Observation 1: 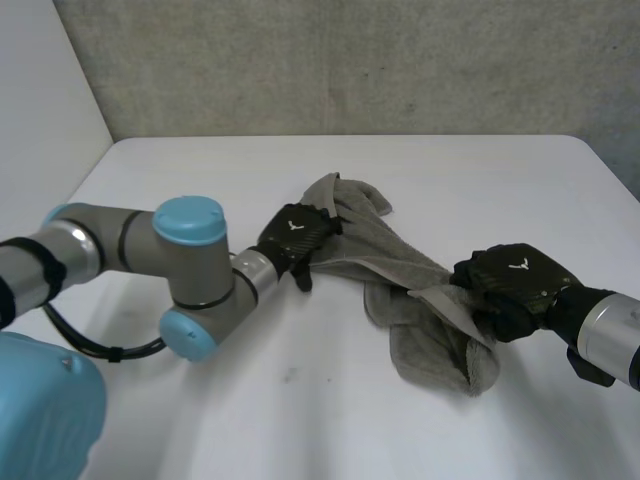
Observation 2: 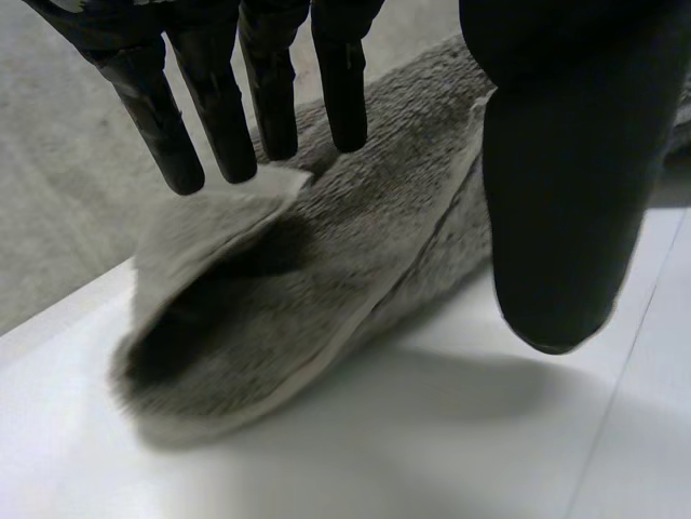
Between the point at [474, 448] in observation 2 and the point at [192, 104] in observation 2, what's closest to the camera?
The point at [474, 448] in observation 2.
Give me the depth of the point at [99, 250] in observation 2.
508 mm.
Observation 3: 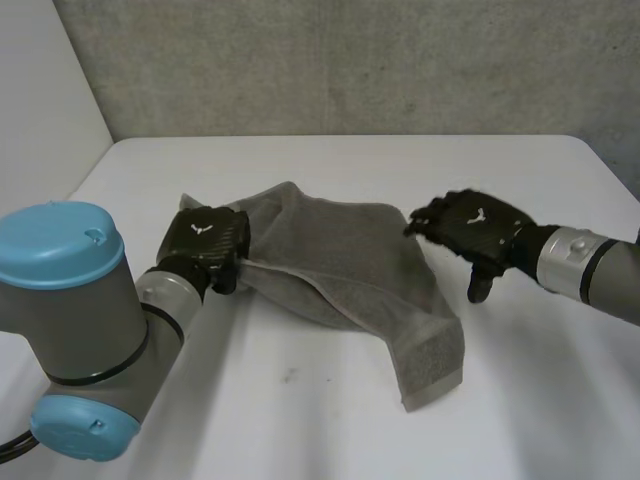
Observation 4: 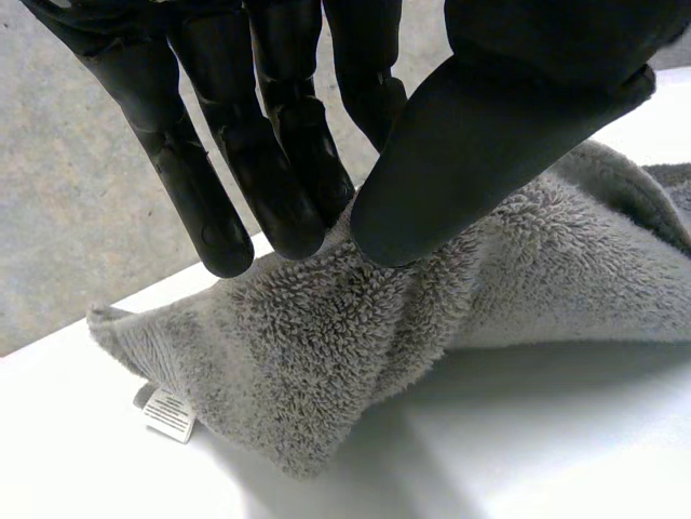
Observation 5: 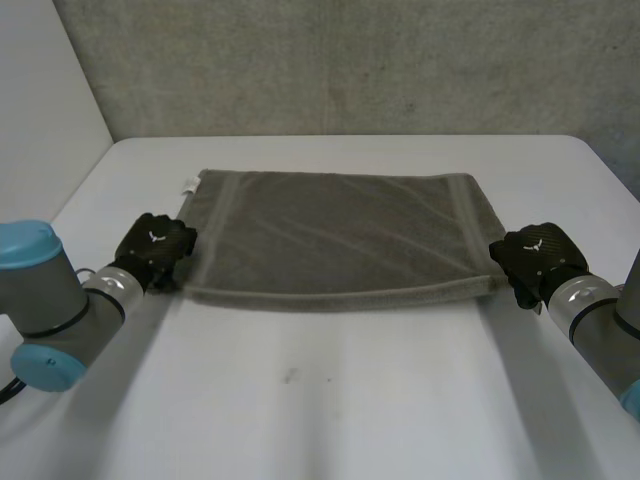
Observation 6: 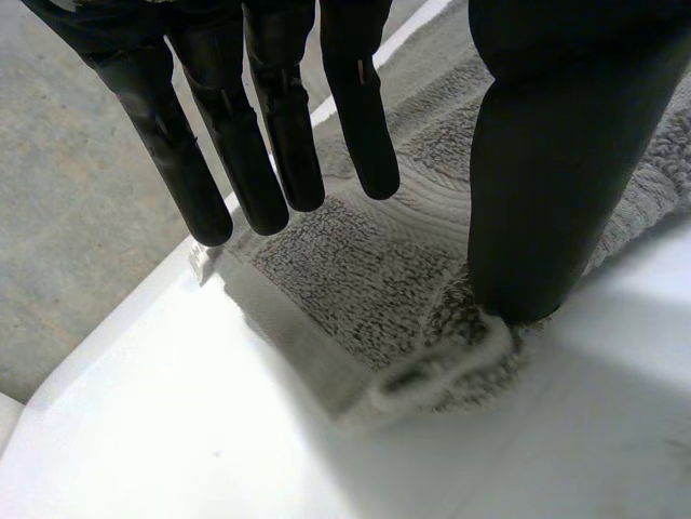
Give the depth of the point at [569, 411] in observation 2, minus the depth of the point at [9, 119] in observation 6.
-304 mm.
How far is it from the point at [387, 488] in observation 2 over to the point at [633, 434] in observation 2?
90 mm.
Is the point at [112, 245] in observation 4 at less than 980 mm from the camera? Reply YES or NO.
YES.
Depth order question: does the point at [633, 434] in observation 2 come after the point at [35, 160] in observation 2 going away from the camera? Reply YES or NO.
NO.
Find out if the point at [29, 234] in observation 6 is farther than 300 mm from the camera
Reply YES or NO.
YES.
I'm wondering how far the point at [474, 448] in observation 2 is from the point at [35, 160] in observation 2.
528 mm.
